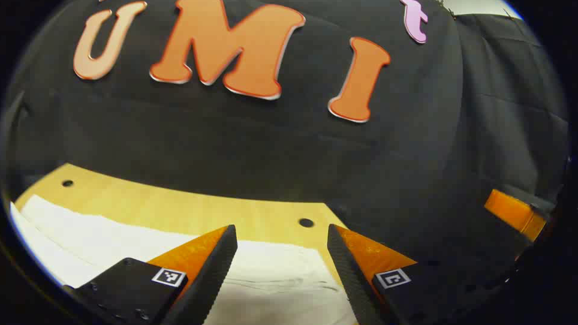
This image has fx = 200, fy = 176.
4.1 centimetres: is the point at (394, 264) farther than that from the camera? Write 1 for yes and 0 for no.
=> 1
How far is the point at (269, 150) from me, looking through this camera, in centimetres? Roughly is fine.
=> 59 centimetres.
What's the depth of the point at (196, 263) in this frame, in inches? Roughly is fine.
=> Roughly 3 inches from the viewpoint.
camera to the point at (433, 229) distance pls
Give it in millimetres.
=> Maybe 535 millimetres.
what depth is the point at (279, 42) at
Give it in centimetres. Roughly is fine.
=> It's 43 centimetres away.
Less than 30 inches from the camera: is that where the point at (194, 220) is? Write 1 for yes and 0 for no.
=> 1
